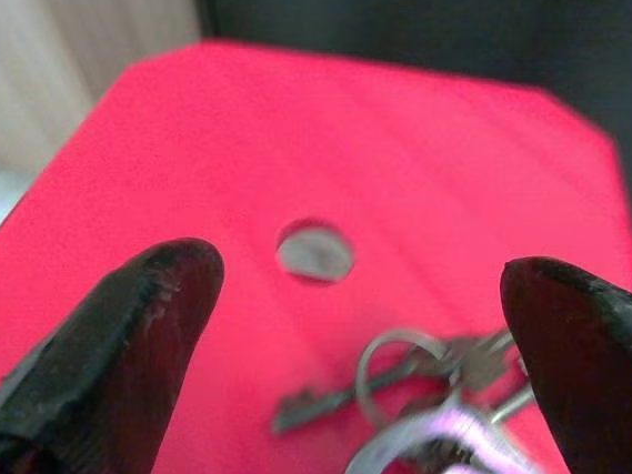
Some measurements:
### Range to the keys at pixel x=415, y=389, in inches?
The distance between the lens and the keys at pixel x=415, y=389 is 5.6 in.

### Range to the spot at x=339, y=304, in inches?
The distance between the lens and the spot at x=339, y=304 is 6.3 in.

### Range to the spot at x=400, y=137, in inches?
The distance between the lens and the spot at x=400, y=137 is 8.3 in.

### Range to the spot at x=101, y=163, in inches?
The distance between the lens and the spot at x=101, y=163 is 8.0 in.

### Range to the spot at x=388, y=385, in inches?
The distance between the lens and the spot at x=388, y=385 is 5.6 in.

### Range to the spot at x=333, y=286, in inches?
The distance between the lens and the spot at x=333, y=286 is 6.5 in.

